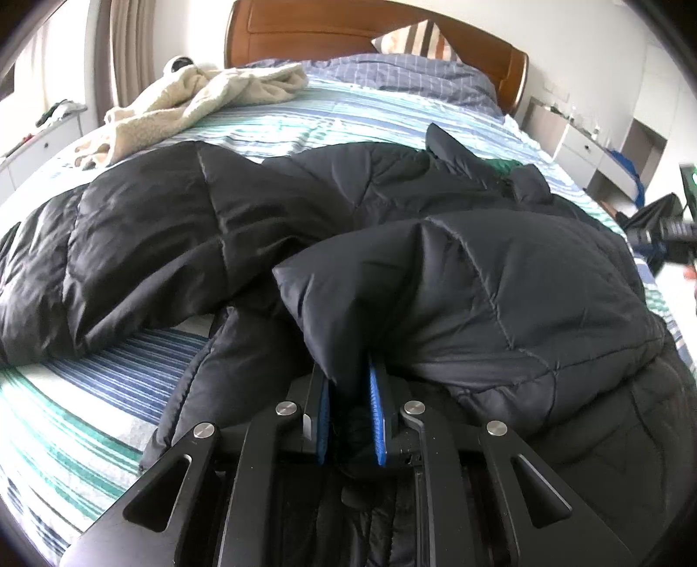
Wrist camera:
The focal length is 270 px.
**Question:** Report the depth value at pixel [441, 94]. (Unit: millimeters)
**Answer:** 935 mm

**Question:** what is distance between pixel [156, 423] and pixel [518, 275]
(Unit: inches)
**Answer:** 7.5 in

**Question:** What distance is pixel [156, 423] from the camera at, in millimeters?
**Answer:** 88 mm

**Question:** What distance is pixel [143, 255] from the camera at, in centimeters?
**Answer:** 11.9 cm

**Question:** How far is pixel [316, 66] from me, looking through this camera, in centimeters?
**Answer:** 107.5 cm

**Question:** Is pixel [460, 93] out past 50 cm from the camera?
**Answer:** yes

